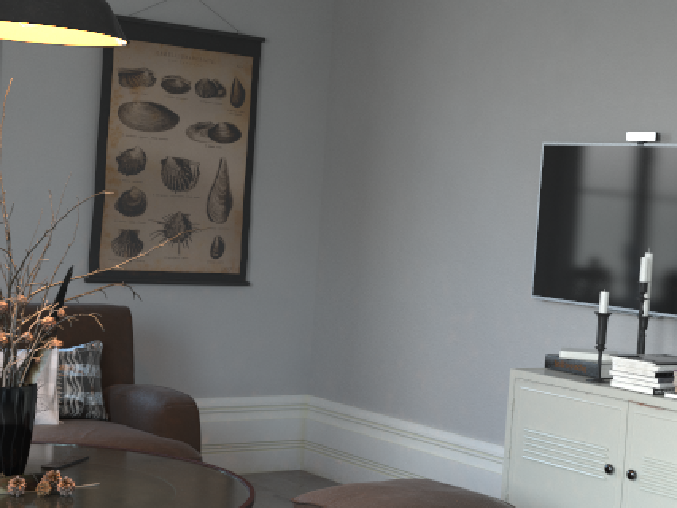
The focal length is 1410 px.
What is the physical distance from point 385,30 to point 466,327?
1.46 meters

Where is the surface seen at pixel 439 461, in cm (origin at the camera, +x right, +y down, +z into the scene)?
(42, 87, 588)

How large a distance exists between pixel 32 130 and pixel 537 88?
2.09 meters

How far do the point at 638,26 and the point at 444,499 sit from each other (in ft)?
6.50

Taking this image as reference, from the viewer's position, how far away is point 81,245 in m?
6.12

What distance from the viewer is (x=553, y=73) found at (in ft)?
17.8

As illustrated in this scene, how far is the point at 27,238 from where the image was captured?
19.6 ft

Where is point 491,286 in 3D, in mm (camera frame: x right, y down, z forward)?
(624, 133, 5702)

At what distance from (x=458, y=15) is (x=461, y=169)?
655 millimetres

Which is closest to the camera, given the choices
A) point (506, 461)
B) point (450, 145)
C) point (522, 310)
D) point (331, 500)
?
point (331, 500)

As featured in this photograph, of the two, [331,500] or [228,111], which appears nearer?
[331,500]

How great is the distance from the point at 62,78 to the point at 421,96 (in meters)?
1.51

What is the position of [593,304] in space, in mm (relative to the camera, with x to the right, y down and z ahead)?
(944, 185, 5157)

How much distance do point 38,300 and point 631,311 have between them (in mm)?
2514

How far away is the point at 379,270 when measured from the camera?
636cm

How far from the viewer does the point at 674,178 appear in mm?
4845

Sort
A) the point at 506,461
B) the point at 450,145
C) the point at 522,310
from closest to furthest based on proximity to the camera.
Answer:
the point at 506,461 → the point at 522,310 → the point at 450,145

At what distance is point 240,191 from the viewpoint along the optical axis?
21.3 ft

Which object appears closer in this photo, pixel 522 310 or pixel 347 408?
pixel 522 310

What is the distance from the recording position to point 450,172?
19.5ft

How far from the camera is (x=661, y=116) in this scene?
4.96 m

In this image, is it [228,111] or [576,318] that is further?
[228,111]

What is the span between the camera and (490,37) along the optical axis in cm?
577
